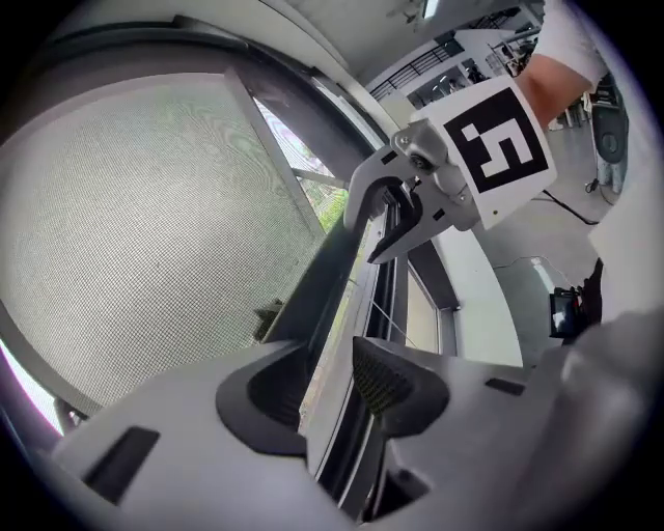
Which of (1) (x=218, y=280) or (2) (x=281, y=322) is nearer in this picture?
(2) (x=281, y=322)

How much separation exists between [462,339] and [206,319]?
980 mm

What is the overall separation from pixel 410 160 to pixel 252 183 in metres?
0.456

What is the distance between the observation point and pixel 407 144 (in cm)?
9.4

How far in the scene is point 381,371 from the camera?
2.38 inches

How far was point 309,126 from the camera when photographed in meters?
0.389

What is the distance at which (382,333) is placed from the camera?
0.180 metres

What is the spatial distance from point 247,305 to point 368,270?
0.310m

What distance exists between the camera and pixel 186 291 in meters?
0.252

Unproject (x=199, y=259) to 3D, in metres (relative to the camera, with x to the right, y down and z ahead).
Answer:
(-0.282, -0.009, 0.283)

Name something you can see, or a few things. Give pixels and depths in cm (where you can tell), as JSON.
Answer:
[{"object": "dark rail", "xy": [332, 271], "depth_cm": 13.6}, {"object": "meshed blind fabric", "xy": [136, 229]}]

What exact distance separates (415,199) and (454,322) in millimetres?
862

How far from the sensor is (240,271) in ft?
1.201

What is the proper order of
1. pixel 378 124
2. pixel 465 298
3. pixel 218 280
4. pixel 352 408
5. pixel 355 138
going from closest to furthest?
pixel 352 408 → pixel 218 280 → pixel 355 138 → pixel 465 298 → pixel 378 124

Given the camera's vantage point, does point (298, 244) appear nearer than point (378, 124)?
Yes

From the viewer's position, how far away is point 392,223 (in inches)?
14.58

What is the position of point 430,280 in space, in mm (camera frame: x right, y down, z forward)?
(465, 77, 652)

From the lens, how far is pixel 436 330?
26.31 inches
